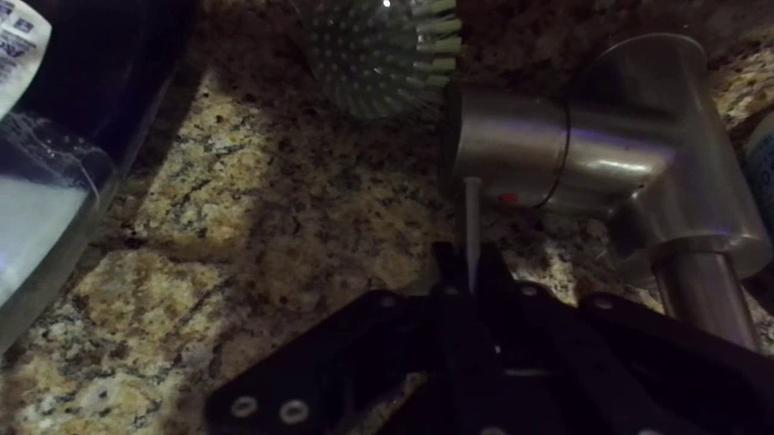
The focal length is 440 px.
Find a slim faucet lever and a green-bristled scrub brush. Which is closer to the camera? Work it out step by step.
Slim faucet lever: at (473, 220), depth: about 15.7 cm
Green-bristled scrub brush: at (375, 66), depth: about 17.9 cm
Depths: 15.7 < 17.9
Closer to the camera: slim faucet lever
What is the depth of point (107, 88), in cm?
14.7
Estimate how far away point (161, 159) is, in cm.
21.3
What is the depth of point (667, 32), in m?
0.20
